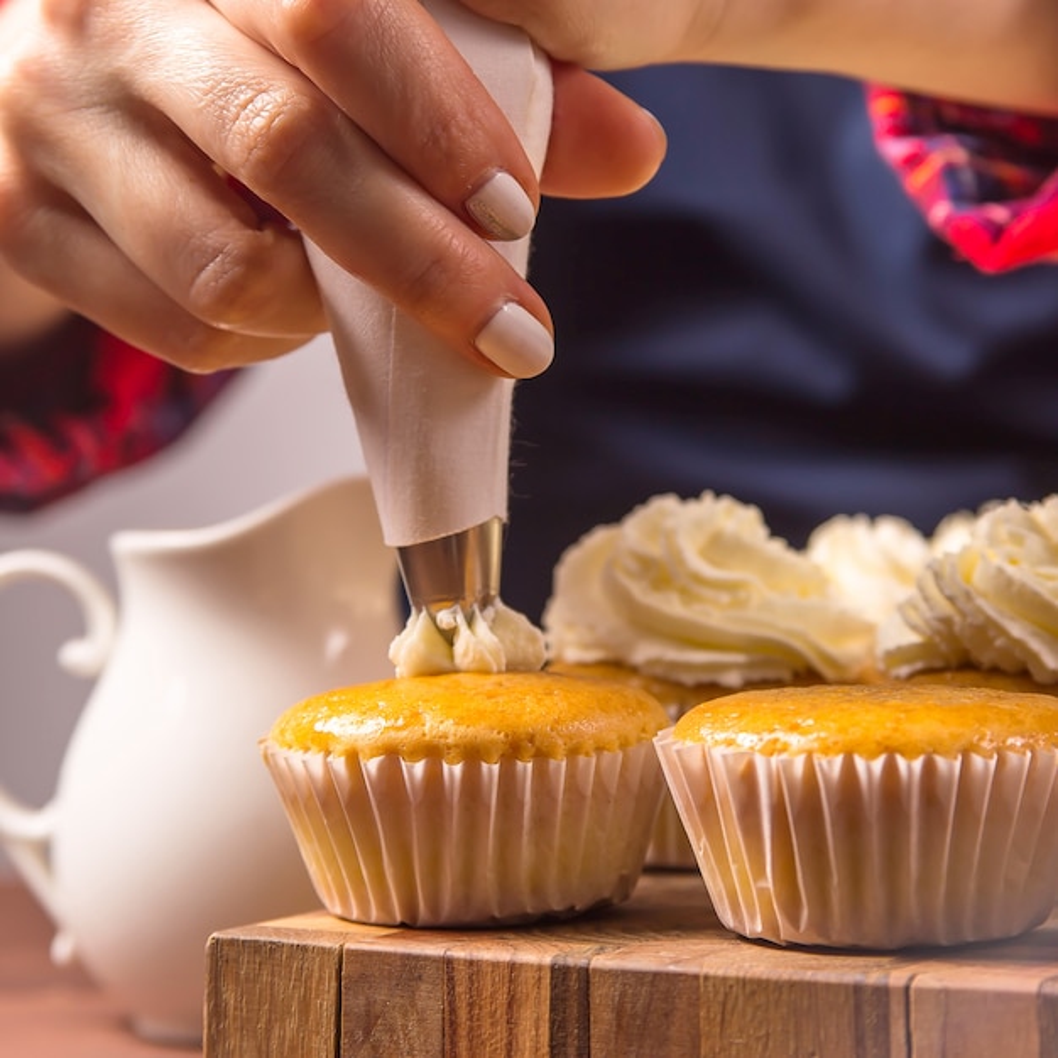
what's the real distance the whipped cream swirl seen at (700, 600) to the metal piping nozzle seen at (455, 568)
Answer in a sentence.
Answer: The segment joining the whipped cream swirl seen at (700, 600) and the metal piping nozzle seen at (455, 568) has a length of 9.2 cm.
Hey, which is nearer the camera, the whipped cream swirl seen at (700, 600) or the cupcake seen at (469, 795)? Answer in a sentence.
Answer: Between the whipped cream swirl seen at (700, 600) and the cupcake seen at (469, 795), the one that comes first in depth is the cupcake.
How far away from the viewer does the yellow cupcake top seen at (472, 717) sit? Answer in a sentence.
Answer: Along the camera's viewing axis, the yellow cupcake top seen at (472, 717) is 35.5 cm out.
